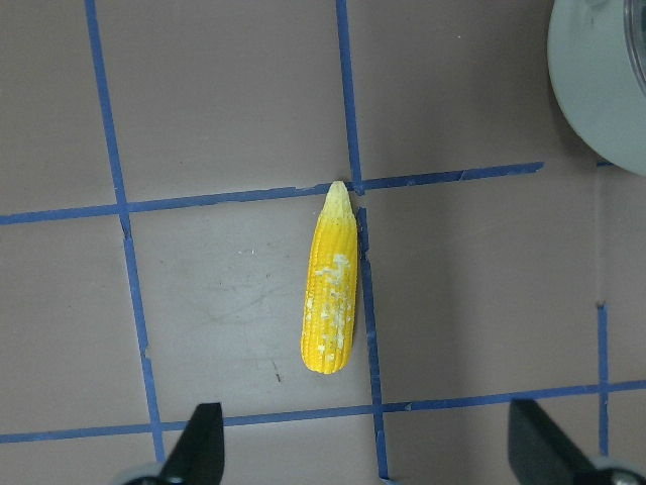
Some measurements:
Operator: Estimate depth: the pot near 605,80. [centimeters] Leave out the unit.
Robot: 35.7
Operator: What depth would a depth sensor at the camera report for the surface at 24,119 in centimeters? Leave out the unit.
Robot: 46.7
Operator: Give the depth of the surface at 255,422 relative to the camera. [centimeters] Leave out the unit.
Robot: 51.4
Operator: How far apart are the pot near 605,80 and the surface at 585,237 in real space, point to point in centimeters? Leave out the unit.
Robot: 17.8
